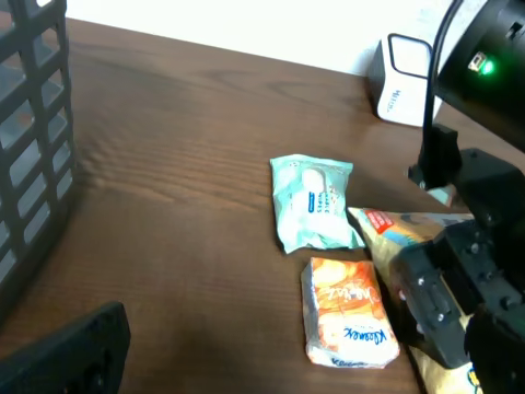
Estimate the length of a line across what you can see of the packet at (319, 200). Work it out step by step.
Physical size ~ 6.1 cm
Endpoints: (275, 206), (344, 198)
Apparent size = sqrt((344 - 275)**2 + (206 - 198)**2) = 69 px
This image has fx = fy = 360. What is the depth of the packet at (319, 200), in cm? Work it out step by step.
Depth = focal length * physical size / apparent size = 360 * 6.1 / 69 = 31.8 cm
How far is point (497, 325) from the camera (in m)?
0.083
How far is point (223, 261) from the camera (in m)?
0.274
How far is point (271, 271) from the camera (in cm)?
27.7
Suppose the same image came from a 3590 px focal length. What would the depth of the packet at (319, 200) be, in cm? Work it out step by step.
Depth = focal length * physical size / apparent size = 3590 * 6.1 / 69 = 317.4 cm
